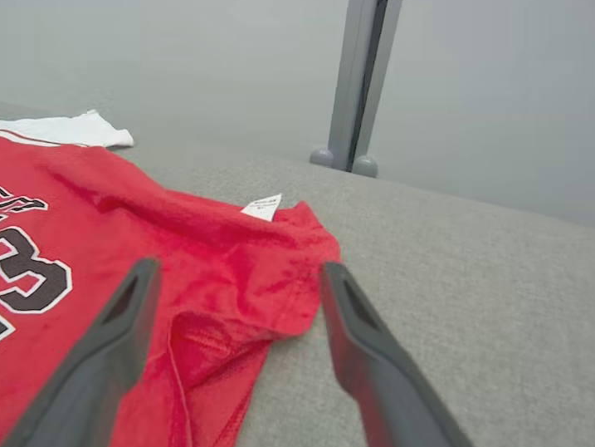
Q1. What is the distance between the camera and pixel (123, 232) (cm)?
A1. ~25.0 cm

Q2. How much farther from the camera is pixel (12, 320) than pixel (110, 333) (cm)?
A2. ~11.7 cm

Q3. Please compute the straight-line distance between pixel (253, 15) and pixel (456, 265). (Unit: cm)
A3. ~48.1 cm

